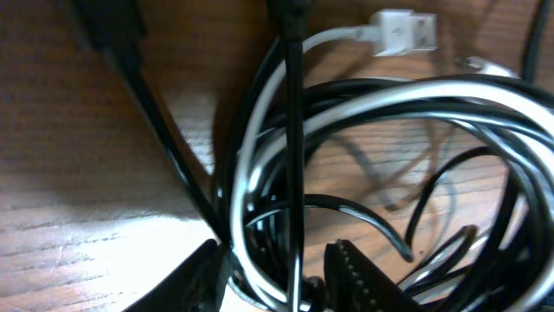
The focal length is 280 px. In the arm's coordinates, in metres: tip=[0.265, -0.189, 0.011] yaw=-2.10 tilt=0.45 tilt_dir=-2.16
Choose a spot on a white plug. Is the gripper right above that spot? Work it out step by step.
White plug: pixel (407, 29)
Going straight down, the gripper lands at: (266, 239)
Gap right in the picture ≈ 0.058 m
Gap up in the picture ≈ 0.069 m
Picture right, in the arm's axes = (cos(yaw), sin(yaw)) = (cos(-2.10), sin(-2.10)) = (-0.505, -0.863)
Picture up, in the arm's axes = (-sin(yaw), cos(yaw)) = (0.863, -0.505)
Move = gap right · picture right + gap up · picture up = 0.058 · (-0.505, -0.863) + 0.069 · (0.863, -0.505) = (0.030, -0.085) m
New position = tip + move = (0.265, -0.189) + (0.030, -0.085) = (0.295, -0.274) m
Length of the move = √(0.030² + (-0.085)²) = 0.090 m
Lined up (within 0.02 m)? 0.090 ≥ 0.02, so no
